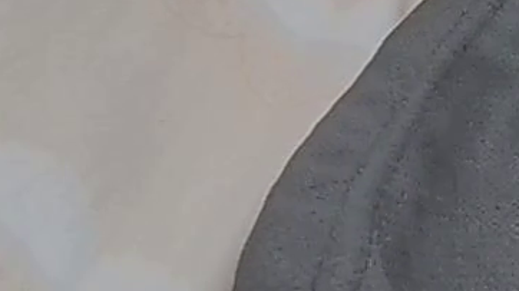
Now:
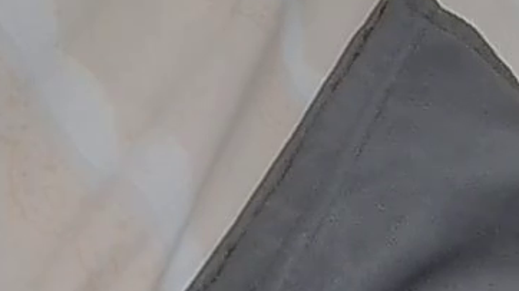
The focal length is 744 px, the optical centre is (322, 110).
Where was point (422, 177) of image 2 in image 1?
out of view
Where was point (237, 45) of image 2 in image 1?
out of view
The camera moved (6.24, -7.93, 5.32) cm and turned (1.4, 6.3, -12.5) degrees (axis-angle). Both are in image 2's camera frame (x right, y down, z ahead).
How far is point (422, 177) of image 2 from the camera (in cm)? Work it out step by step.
Same point in image 1: out of view, so can't triangulate
Estimated depth ~ 22.0 cm
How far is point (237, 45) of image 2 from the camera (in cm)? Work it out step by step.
Same point in image 1: out of view, so can't triangulate
Estimated depth ~ 20.3 cm
